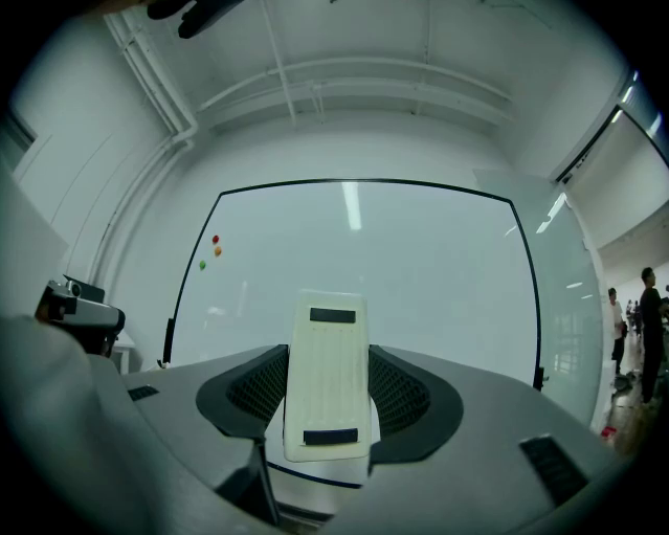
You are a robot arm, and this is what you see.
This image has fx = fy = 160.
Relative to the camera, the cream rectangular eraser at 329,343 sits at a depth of 9.1cm.
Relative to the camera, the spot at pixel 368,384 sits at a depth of 8.2cm.
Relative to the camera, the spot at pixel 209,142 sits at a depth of 156.4cm.
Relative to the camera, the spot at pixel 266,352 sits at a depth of 7.8cm.
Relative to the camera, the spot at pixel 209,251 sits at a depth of 48.5cm.
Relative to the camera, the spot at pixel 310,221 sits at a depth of 45.0cm.
